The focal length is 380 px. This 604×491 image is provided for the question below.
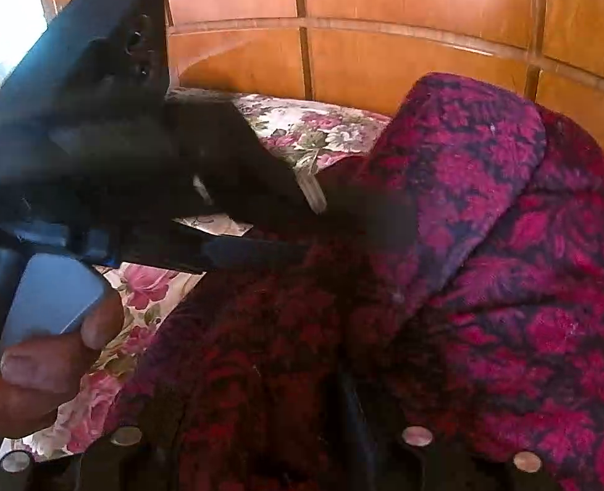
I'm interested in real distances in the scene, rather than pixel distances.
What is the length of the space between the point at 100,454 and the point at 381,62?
633 millimetres

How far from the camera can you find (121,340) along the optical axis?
243 mm

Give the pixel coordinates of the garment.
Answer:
(515, 261)

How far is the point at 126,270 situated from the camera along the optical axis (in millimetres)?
303

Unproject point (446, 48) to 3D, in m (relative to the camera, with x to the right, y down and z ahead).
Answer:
(0.222, -0.296, 0.486)

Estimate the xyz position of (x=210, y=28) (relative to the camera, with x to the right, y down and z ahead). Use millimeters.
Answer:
(-185, -473, 708)

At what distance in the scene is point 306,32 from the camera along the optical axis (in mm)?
607

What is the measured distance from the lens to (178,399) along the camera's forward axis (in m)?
0.091

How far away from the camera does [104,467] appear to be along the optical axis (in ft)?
0.201

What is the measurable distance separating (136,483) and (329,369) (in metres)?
0.064

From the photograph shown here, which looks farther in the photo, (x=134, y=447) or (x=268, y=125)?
(x=268, y=125)

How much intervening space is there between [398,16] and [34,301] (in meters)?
0.597

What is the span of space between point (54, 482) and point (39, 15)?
262.5cm

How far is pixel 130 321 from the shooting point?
0.258 meters

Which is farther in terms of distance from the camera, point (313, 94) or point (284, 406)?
point (313, 94)

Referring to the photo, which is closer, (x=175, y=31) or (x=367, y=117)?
(x=367, y=117)

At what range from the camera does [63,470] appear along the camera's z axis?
0.211 ft

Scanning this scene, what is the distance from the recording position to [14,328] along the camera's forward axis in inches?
3.65
